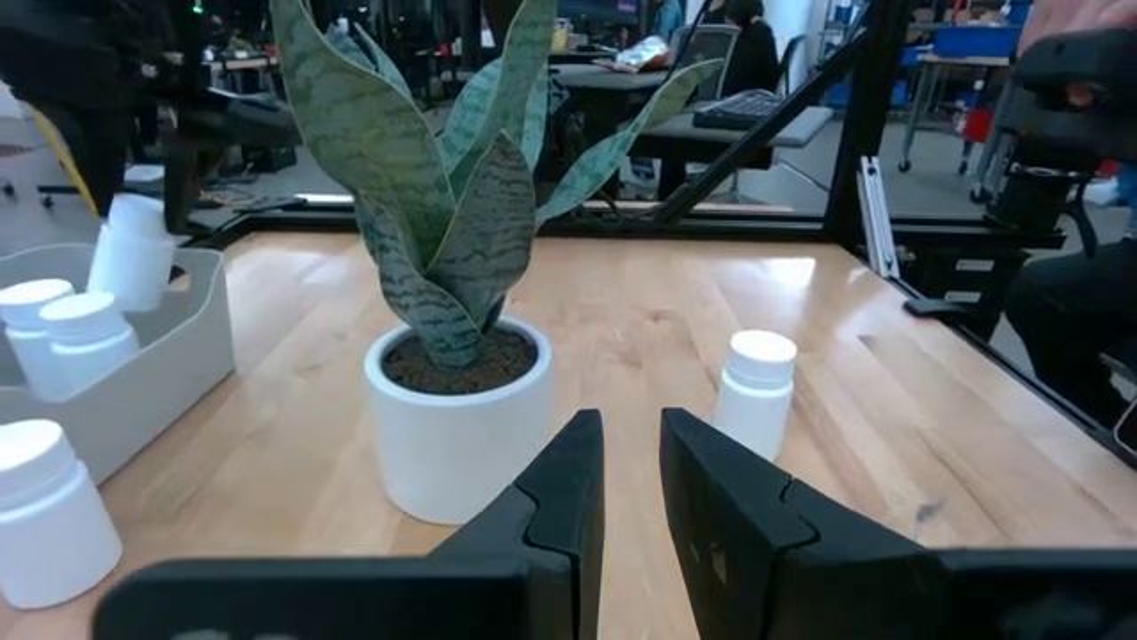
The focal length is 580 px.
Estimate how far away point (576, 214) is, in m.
0.72
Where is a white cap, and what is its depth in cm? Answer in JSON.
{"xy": [38, 454], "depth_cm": 22.0}
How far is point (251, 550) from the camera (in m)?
0.27
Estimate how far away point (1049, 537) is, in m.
0.29
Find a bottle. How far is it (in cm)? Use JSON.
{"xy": [61, 544], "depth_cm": 23.2}
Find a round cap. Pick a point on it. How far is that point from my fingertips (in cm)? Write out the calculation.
Where the fingertips would meet: at (626, 426), depth ≈ 11.0 cm
Round cap: at (764, 352), depth ≈ 30.7 cm
Forward = object depth - fingertip depth = 30.7 - 11.0 = 19.7 cm
Right of the fingertips ≈ 9.2 cm
Down from the fingertips ≈ -0.5 cm
Straight-line distance = √(forward² + right² + down²) = √(19.7² + 9.2² + (-0.5)²) = 21.7 cm
